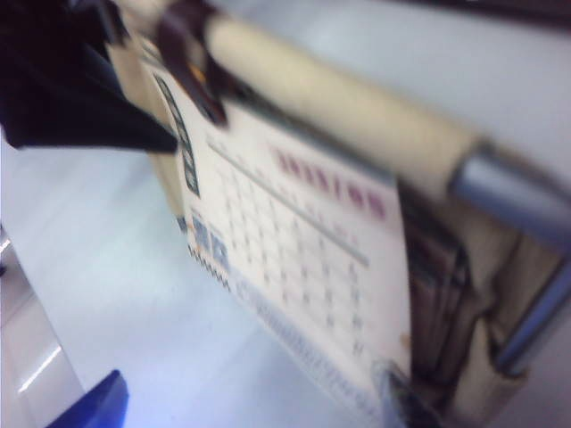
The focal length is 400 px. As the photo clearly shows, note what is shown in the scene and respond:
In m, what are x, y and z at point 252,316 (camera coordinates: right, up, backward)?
(-0.022, -0.059, -0.228)

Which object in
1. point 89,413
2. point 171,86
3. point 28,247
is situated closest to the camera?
point 89,413

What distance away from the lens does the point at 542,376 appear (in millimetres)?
164

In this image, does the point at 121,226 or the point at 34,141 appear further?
the point at 121,226

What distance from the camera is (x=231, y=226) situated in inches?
7.06

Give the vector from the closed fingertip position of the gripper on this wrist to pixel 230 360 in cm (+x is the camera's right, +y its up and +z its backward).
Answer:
(-2.4, -4.4, -12.7)

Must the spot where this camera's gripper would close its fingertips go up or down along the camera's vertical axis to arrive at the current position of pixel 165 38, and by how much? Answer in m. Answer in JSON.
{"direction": "up", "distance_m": 0.088}

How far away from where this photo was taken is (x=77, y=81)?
188 mm

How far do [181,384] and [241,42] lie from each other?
0.20m

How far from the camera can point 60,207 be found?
339mm

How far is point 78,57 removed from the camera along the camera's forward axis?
20.1 cm

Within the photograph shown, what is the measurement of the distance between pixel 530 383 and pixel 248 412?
0.13 meters

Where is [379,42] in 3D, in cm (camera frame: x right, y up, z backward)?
(6.0, 11.4, -27.3)

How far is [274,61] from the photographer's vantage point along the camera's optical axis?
0.09 metres

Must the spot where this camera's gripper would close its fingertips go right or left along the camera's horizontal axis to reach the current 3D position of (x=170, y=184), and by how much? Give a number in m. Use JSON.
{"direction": "left", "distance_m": 0.055}

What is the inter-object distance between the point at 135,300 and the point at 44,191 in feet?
0.54

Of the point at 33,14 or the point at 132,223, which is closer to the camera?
the point at 33,14

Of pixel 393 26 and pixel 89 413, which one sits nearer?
pixel 89 413

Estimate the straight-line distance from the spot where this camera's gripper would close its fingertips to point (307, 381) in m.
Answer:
0.12

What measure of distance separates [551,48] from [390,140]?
20.8cm

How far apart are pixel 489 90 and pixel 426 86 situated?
0.04 metres

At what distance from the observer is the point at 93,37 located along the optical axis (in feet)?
0.68

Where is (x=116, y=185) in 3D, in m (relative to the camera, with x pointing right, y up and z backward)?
(-0.138, 0.021, -0.322)

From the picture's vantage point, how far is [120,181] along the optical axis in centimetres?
32.2

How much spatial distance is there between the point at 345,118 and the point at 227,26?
4.2cm

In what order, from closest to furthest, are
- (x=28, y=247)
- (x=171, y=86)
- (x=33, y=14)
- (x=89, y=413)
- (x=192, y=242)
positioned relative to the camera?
(x=89, y=413) < (x=171, y=86) < (x=33, y=14) < (x=192, y=242) < (x=28, y=247)

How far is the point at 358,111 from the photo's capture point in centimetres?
7.6
